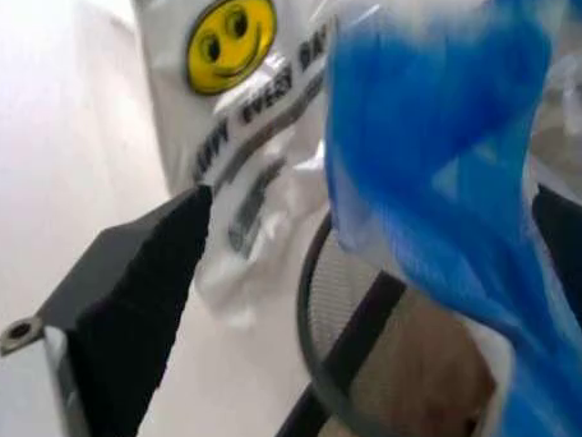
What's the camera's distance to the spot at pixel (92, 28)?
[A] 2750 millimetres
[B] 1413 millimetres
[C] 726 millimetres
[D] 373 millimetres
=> [D] 373 millimetres
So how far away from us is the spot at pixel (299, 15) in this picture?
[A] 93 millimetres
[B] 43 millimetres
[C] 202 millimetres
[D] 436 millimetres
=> [D] 436 millimetres
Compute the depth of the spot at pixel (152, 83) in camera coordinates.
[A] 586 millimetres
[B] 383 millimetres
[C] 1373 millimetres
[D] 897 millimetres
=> [B] 383 millimetres
